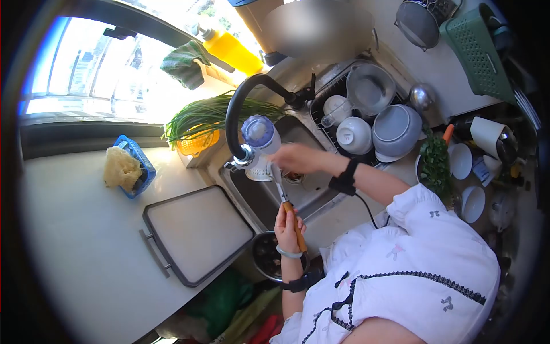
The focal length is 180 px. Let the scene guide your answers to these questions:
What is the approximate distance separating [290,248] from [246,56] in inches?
21.00

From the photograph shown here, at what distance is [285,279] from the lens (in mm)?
384

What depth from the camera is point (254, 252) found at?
23.63 inches

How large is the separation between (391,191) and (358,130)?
0.25m

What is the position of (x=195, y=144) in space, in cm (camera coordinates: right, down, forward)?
(-33.1, -9.3, 61.0)

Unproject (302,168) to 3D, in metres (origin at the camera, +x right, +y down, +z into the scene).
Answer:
(0.047, -0.001, 0.406)

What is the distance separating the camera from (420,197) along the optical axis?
249mm

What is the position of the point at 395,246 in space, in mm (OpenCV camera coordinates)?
(193, 131, 231)

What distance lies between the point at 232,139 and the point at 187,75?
221mm

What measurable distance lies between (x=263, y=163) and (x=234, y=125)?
0.674ft

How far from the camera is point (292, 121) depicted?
788 mm

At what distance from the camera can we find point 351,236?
430mm

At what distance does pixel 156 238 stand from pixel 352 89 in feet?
2.44

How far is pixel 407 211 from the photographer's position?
0.843 feet

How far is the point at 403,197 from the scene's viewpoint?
0.28 metres

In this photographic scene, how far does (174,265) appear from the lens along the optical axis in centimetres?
34.8

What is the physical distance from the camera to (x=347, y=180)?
1.359 feet
